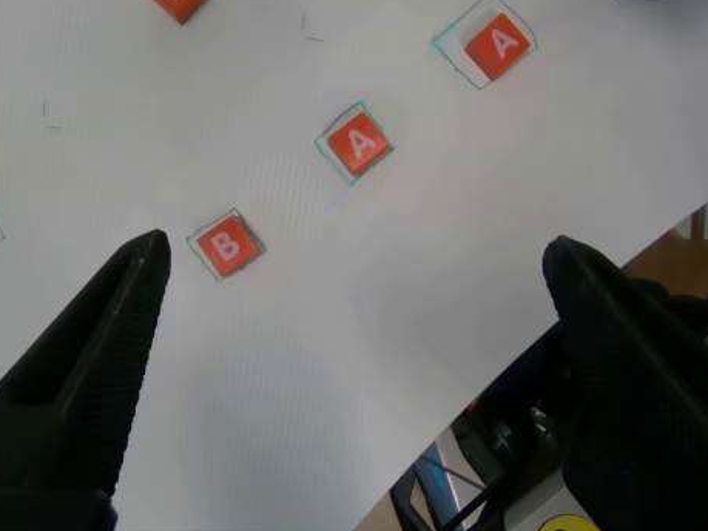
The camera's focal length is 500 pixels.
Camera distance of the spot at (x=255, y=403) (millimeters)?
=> 335
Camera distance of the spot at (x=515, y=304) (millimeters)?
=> 356
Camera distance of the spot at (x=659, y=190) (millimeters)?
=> 369
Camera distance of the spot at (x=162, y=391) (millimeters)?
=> 328
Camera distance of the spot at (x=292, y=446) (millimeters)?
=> 337
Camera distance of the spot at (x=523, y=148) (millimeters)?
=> 357
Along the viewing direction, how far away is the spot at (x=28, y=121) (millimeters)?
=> 318
